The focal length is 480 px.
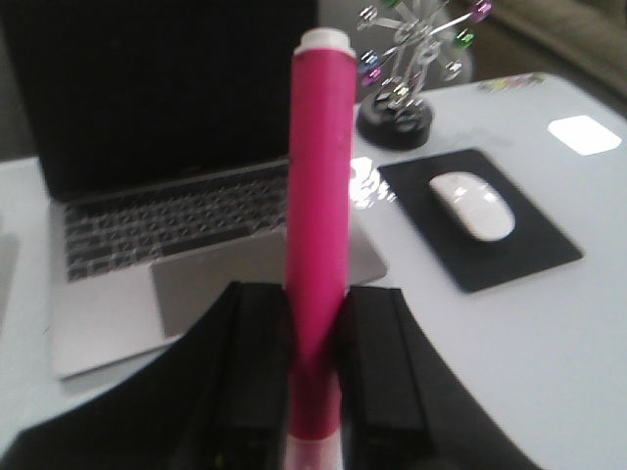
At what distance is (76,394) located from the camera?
37.2 centimetres

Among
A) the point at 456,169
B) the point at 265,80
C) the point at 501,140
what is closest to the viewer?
the point at 265,80

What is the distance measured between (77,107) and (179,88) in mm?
99

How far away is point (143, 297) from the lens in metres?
0.43

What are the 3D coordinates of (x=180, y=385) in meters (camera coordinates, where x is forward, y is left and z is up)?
(0.075, 0.021, -0.027)

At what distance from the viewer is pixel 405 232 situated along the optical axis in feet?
1.75

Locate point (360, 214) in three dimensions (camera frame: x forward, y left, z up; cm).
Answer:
(54.8, -5.2, -0.2)

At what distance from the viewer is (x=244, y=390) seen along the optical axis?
80 mm

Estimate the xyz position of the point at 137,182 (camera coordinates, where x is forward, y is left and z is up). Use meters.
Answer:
(0.537, 0.197, 0.034)

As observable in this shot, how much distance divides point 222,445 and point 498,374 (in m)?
0.40

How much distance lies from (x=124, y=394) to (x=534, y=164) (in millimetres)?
672

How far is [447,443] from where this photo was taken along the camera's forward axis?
0.07 meters

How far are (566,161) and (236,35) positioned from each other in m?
0.47

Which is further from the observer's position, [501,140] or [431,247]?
[501,140]

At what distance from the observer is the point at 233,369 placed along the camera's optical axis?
85 millimetres

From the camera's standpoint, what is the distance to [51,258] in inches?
17.83

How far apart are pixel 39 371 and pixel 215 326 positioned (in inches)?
14.34

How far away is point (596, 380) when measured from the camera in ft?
1.38

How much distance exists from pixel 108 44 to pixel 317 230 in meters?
0.43

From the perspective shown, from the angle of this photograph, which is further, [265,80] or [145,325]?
[265,80]

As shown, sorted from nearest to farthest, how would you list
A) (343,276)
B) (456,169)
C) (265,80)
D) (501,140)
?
(343,276) < (265,80) < (456,169) < (501,140)

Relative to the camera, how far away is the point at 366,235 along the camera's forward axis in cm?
51.3

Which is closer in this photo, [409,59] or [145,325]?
[145,325]
